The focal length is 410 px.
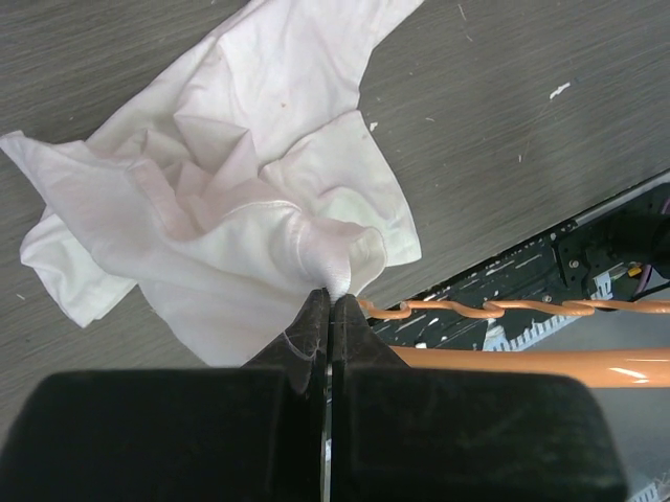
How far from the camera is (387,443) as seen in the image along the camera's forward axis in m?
0.032

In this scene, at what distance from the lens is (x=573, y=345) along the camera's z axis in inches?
21.45

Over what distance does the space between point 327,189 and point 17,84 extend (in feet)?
0.910

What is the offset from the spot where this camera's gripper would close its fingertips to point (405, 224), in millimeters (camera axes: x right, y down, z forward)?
(79, -48, 297)

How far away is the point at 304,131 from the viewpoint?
404mm

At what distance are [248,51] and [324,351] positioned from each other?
35.3 cm

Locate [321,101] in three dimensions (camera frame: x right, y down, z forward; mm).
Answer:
(-13, -148, 401)

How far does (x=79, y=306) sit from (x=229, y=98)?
235 mm

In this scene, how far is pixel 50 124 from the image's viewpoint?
0.345 m

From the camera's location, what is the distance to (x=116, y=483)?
3.0 cm

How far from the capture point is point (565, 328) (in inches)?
21.12

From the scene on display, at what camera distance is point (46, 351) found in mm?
375

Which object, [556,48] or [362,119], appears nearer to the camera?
[362,119]

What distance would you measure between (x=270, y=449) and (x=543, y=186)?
531mm

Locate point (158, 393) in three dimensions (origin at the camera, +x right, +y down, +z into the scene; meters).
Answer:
(-0.015, 0.012, 0.034)

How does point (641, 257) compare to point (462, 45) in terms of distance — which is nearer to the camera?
point (462, 45)

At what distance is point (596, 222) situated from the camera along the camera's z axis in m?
0.512

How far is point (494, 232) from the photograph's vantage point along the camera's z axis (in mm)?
483

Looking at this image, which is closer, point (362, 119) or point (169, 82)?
point (169, 82)

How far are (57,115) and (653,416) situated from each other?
0.847 meters

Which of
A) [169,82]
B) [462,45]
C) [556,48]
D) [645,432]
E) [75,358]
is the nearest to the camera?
[169,82]

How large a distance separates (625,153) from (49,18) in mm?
633

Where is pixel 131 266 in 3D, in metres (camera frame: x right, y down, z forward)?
(-0.121, 0.008, 0.242)

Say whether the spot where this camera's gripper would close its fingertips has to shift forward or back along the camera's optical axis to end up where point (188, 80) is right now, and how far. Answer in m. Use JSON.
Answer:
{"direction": "forward", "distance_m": 0.209}

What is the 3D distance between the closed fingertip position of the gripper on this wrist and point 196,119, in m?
0.271

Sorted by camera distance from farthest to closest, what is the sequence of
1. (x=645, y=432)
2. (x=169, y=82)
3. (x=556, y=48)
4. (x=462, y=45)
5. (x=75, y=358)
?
(x=645, y=432) → (x=556, y=48) → (x=462, y=45) → (x=75, y=358) → (x=169, y=82)

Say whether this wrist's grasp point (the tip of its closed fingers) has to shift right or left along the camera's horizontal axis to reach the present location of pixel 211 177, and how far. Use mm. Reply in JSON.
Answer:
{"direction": "left", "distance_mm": 107}
